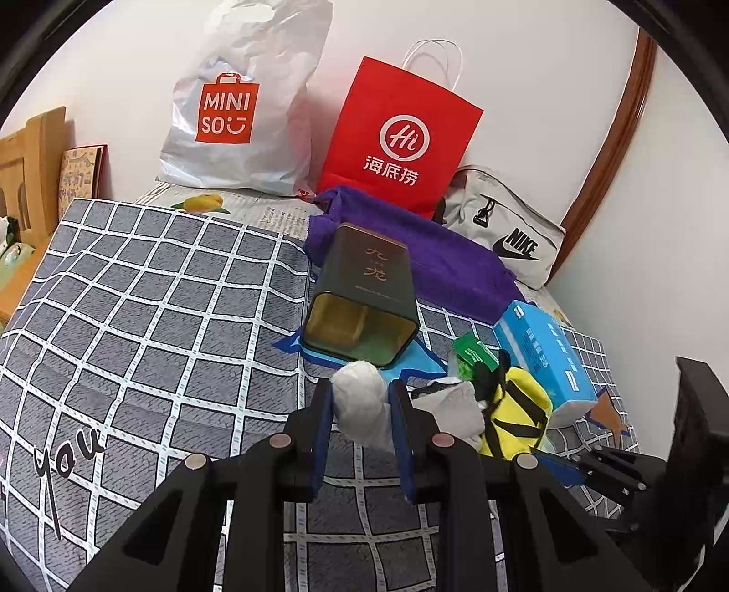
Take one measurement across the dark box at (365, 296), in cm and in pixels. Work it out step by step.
Real size ≈ 7.6 cm
Edge pixels: (317, 282), (416, 312)
Size in pixels = √((416 - 317)² + (312 - 282)²) = 103 px
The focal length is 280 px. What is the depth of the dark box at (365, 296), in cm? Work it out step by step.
Depth = focal length × real size / size in pixels = 280 × 7.6 / 103 = 20.7 cm
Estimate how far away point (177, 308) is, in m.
0.194
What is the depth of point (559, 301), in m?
0.713
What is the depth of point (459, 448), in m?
0.070
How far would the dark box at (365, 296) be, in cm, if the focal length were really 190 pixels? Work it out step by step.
Depth = focal length × real size / size in pixels = 190 × 7.6 / 103 = 14.0 cm
